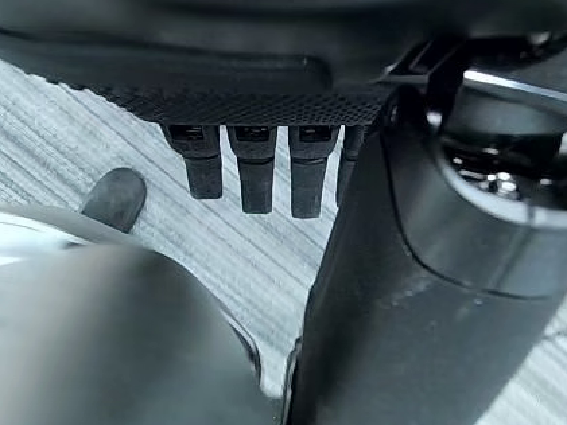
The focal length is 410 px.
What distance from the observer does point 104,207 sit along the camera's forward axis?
1.551ft

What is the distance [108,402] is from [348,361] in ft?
0.236

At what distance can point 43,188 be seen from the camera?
52.2 cm

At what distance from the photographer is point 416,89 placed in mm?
61

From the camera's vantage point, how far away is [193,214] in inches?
21.77

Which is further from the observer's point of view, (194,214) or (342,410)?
(194,214)

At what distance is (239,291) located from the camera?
0.557 m

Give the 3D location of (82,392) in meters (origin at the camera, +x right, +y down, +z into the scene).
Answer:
(-0.053, 0.048, 0.111)

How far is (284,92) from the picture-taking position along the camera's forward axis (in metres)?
0.065

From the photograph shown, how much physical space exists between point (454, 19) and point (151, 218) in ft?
1.748

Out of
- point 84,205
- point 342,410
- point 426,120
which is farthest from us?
point 84,205

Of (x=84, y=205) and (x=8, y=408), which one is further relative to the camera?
(x=84, y=205)

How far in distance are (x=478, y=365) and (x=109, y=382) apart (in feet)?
0.318

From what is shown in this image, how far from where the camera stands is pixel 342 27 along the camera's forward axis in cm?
4.9

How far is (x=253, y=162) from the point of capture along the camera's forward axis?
16.0cm

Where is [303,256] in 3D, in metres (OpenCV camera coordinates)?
(0.029, 0.061, 0.578)

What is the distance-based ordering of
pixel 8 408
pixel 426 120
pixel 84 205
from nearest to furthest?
pixel 426 120
pixel 8 408
pixel 84 205

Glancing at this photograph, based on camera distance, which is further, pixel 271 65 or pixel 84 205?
pixel 84 205

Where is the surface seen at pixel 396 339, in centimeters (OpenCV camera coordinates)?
(1.7, 1.9, 6.3)

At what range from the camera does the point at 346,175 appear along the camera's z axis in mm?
155

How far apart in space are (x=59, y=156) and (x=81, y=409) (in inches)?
19.61

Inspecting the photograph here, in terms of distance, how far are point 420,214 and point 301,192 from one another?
11.8 centimetres

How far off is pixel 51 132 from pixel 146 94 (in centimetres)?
53.2
